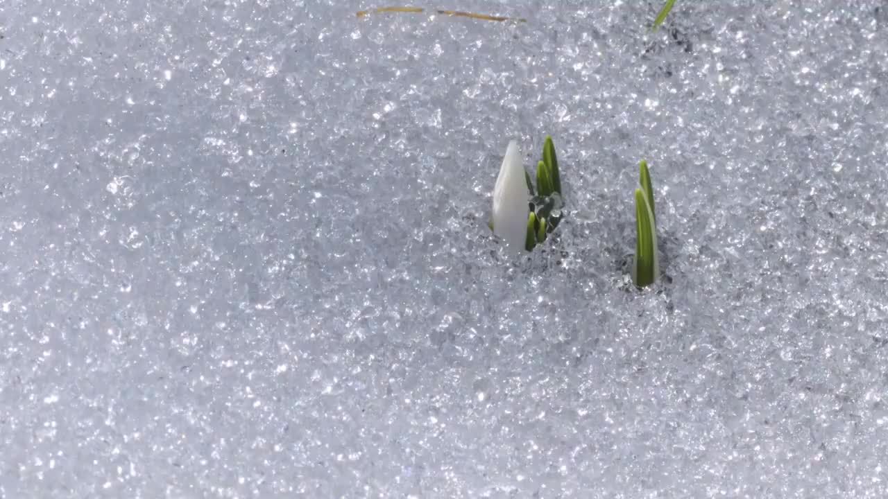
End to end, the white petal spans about 2.7 centimeters.
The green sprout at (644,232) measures 0.5 centimeters across.
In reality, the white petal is 0.8 centimeters wide.
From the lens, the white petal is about 32.8 centimeters away.
